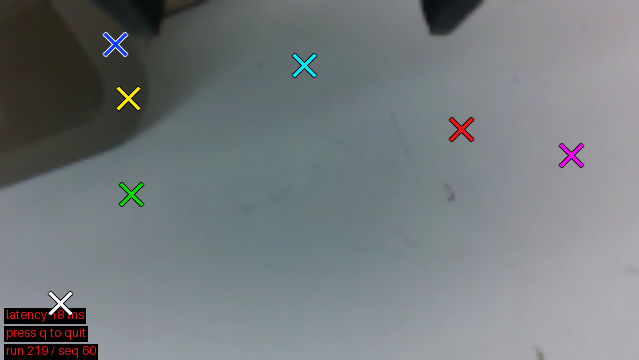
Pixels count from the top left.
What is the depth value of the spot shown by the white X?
~180 mm

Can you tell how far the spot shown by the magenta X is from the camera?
~156 mm

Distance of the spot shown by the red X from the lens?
~175 mm

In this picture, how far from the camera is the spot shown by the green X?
~204 mm

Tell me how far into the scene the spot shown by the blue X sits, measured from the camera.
~208 mm

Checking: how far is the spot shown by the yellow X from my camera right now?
~219 mm

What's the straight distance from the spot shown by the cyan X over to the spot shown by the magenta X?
~102 mm

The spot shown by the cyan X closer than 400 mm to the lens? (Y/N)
Y

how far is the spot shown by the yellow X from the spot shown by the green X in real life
~37 mm

